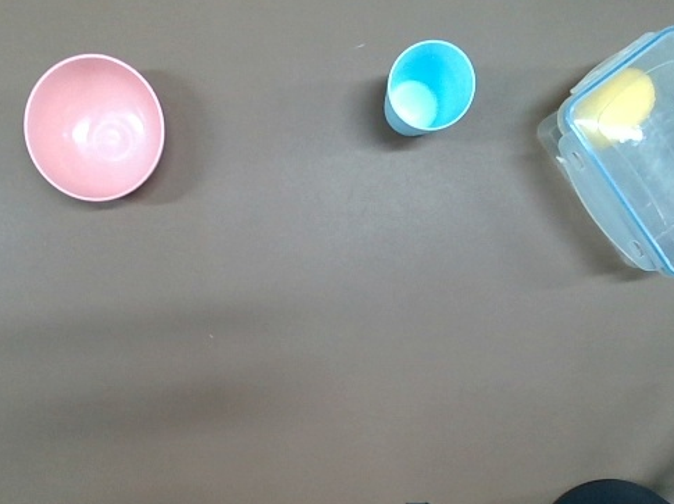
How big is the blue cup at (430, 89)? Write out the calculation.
True size ≈ 8.9 cm
Edges: (430, 40), (430, 131)
Size in the image = 131 - 40 = 91 px
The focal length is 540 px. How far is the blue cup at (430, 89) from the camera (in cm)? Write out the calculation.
Distance = focal length · true size / size in the image = 540 · 8.9 / 91 = 52.8 cm
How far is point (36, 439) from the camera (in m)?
0.603
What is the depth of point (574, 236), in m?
0.559
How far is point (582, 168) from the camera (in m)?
0.491
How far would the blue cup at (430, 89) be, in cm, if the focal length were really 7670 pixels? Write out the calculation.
Distance = focal length · true size / size in the image = 7670 · 8.9 / 91 = 750.1 cm
